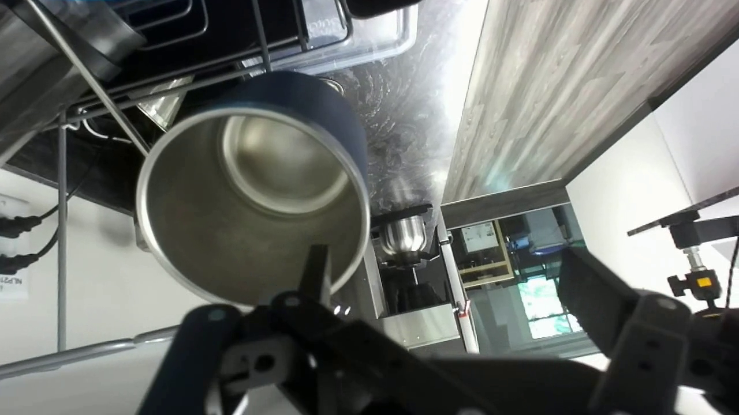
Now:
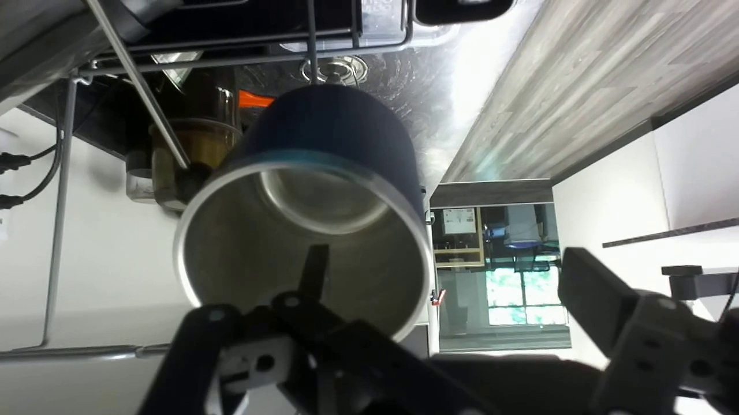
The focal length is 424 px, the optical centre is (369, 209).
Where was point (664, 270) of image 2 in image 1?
[662, 221]
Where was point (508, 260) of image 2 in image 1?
[538, 269]
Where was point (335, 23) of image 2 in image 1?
[284, 34]
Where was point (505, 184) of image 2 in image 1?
[518, 192]
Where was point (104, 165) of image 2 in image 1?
[114, 223]
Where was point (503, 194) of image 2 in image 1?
[518, 202]
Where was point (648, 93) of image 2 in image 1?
[638, 75]
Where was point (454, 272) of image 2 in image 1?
[485, 290]
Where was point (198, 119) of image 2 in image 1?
hidden
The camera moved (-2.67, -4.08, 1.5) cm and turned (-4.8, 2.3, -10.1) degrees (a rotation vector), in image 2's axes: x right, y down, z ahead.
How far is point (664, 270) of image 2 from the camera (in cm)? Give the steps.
Match in image 1: (662, 221)
Lens distortion: small
Without the rotation = (662, 221) rotated by (4.8, -2.3, 10.1) degrees = (633, 234)
Disparity in y = 234 - 270 = -36 px
Pixels from centre = 234 - 209 = 25 px
Depth = (focal length * move down - pixels from centre * move ahead) / disparity = (424 * (-4.08) - 25 * 1.5) / (-36) = (-1729.92 - 37.5) / (-36) = -1767.42 / (-36) = 49.1 cm
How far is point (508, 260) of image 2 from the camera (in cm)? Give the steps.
Match in image 1: (538, 269)
Lens distortion: small
Without the rotation = (538, 269) rotated by (4.8, -2.3, 10.1) degrees = (507, 259)
Disparity in x = 507 - 508 = -1 px, too small to triangulate
Estimated depth: about 558.3 cm
